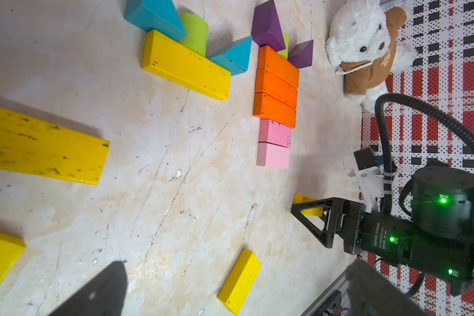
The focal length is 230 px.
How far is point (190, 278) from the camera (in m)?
0.23
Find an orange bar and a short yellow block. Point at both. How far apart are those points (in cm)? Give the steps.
Orange bar: at (270, 109), depth ≈ 30.6 cm
Short yellow block: at (171, 61), depth ≈ 19.4 cm
Offset in the image plane ≈ 10.4 cm
Depth offset = 30.6 - 19.4 = 11.2 cm
Distance = √(offset in the image plane² + depth offset²) = √(10.4² + 11.2²) = 15.3 cm
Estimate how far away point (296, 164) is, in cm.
39.1
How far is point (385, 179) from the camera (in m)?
0.34
